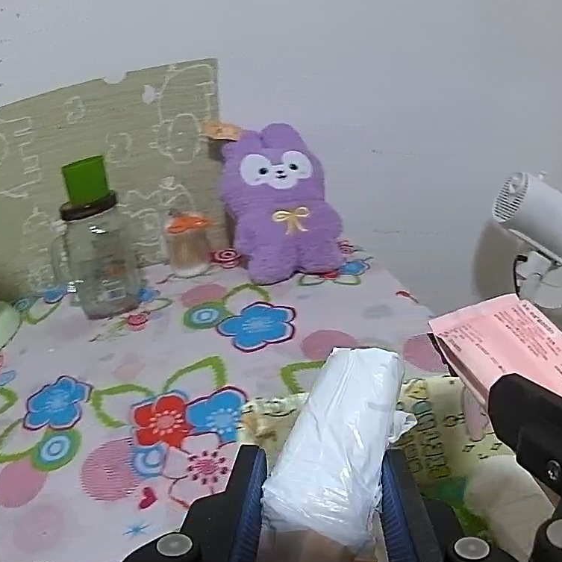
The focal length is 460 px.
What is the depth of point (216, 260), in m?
0.63
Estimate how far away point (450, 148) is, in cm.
70.1
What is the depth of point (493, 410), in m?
0.12
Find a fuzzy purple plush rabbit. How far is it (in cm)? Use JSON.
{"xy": [273, 184], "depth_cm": 53.6}
